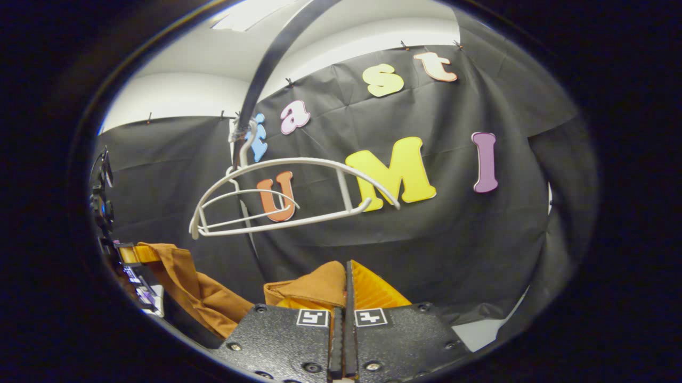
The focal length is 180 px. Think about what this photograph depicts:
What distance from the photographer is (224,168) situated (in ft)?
2.840

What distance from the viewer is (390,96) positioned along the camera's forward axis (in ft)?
2.272

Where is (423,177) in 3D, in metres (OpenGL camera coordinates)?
(0.335, 0.084, -0.655)

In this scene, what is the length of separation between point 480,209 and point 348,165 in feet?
2.139

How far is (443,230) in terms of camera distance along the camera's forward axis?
64.1 cm

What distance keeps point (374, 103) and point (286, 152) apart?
573 millimetres

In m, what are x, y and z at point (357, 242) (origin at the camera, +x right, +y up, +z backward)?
(0.068, -0.255, -0.783)

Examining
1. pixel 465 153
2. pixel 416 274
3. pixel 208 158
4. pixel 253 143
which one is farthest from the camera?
pixel 253 143

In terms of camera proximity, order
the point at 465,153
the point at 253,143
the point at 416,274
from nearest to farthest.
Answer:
the point at 465,153
the point at 416,274
the point at 253,143

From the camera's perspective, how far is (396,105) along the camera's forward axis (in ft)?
2.248

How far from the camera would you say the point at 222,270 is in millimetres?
781

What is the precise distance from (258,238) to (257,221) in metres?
0.133

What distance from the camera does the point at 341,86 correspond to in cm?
78.5

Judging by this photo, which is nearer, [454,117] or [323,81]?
[454,117]

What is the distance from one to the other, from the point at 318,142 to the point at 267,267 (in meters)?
0.980

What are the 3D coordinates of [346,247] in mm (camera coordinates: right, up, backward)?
(18, -286, -803)

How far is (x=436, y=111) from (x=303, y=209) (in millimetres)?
881

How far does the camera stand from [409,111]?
2.168 ft

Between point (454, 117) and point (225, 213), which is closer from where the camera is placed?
point (454, 117)

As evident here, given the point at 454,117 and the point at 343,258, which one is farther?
the point at 343,258

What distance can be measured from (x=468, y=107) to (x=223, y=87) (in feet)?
8.960

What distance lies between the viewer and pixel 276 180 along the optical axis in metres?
0.975

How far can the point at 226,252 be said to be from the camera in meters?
0.795
